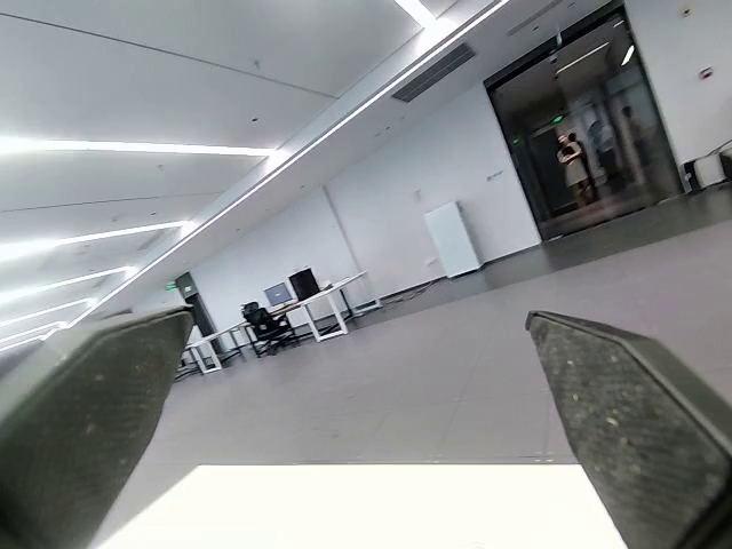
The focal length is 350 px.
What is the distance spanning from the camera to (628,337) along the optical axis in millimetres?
64

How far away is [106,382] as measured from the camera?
0.200 feet

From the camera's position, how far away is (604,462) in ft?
0.224

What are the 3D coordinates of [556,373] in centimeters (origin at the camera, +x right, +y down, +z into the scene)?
(4.6, 1.9, 8.3)

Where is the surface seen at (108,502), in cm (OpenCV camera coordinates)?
(-4.5, 3.7, 6.0)

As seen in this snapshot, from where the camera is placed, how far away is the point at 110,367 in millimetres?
62

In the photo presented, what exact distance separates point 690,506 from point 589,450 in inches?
0.97

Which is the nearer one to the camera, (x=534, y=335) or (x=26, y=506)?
(x=26, y=506)

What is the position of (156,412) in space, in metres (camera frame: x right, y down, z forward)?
(-0.046, 0.026, 0.077)

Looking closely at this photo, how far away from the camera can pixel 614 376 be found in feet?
0.205

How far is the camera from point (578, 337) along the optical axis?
74mm

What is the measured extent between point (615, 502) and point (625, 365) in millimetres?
28

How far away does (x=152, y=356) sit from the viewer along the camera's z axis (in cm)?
7.5

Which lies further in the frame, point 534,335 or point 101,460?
point 534,335

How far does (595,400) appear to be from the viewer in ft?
0.223

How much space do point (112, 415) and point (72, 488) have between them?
0.013 m

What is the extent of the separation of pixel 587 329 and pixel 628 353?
1.1cm

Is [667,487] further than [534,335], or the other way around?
[534,335]

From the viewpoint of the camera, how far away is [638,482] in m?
0.059

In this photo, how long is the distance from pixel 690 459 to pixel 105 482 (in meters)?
0.092

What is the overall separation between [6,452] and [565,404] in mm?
100
